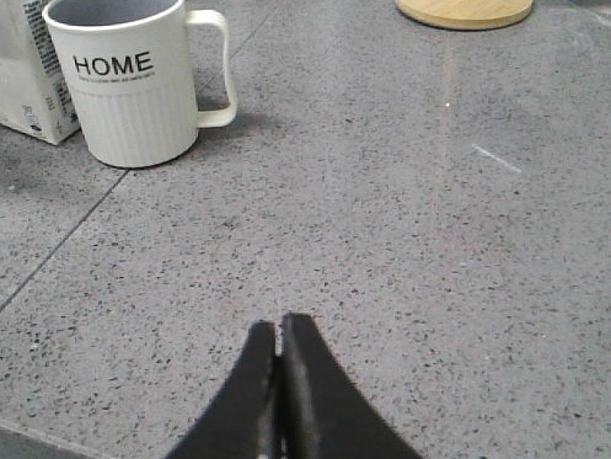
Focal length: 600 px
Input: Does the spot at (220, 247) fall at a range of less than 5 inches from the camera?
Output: nope
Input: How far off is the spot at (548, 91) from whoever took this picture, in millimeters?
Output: Looks like 451 millimeters.
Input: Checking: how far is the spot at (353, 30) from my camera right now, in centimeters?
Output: 54.5 centimeters or so.
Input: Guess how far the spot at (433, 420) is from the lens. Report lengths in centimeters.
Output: The camera is 25.2 centimeters from the spot at (433, 420).
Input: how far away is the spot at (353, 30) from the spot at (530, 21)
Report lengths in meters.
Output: It's about 0.157 meters.
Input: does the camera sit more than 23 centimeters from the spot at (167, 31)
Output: yep
